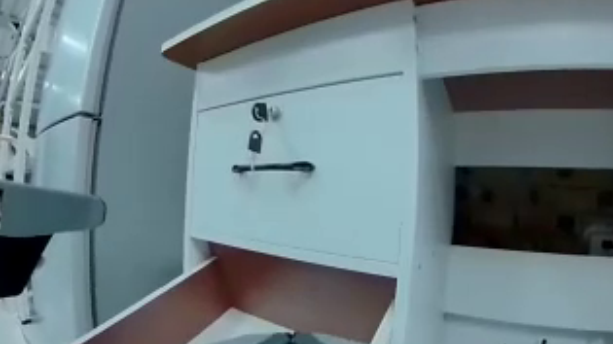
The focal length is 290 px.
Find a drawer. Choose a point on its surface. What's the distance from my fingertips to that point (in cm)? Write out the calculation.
Where the fingertips would meet: at (275, 325), depth ≈ 10.7 cm
Drawer: at (355, 131), depth ≈ 28.0 cm
Forward = object depth − fingertip depth = 28.0 − 10.7 = 17.3 cm
Right of the fingertips ≈ 6.6 cm
Down from the fingertips ≈ -10.9 cm
Straight-line distance = √(forward² + right² + down²) = √(17.3² + 6.6² + (-10.9)²) = 21.5 cm
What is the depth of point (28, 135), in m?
0.840
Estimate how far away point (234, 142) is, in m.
0.373
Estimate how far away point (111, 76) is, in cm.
61.6
